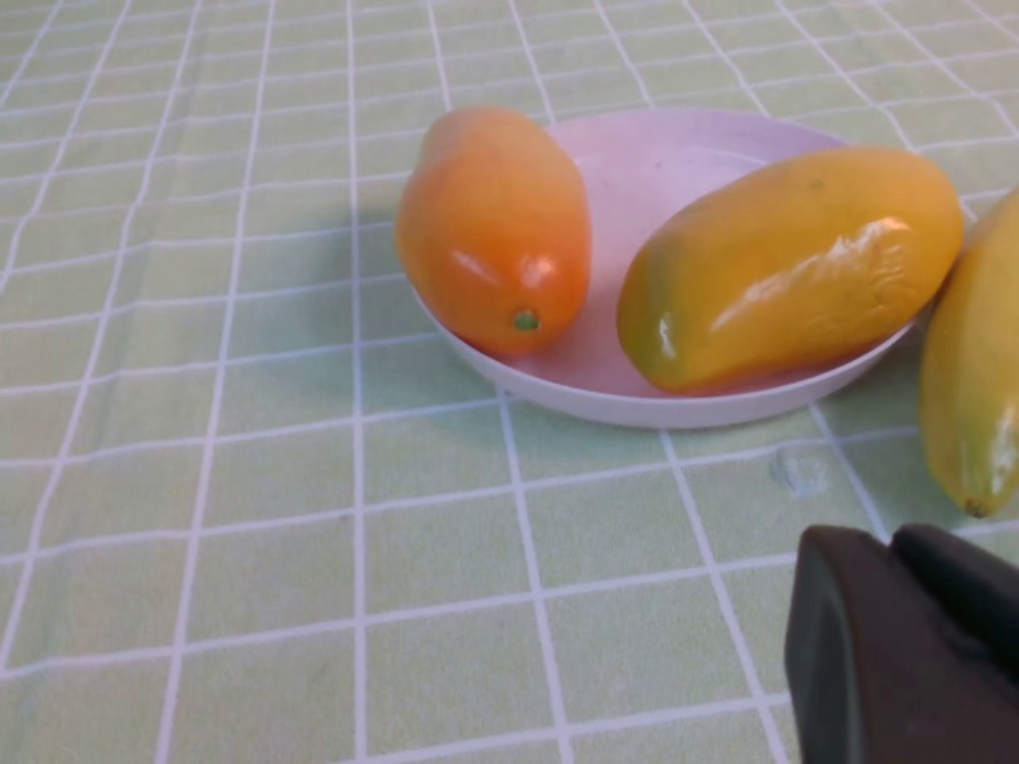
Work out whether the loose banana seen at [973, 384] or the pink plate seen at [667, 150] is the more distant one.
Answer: the pink plate
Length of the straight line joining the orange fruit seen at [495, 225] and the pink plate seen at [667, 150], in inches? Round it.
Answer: approximately 6 in
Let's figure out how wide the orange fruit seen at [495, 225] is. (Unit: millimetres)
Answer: approximately 66 mm
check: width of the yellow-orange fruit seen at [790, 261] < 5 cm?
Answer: nope
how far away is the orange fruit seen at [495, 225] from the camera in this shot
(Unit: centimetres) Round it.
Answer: approximately 29 cm
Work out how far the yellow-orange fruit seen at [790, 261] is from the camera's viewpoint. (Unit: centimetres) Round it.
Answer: approximately 27 cm
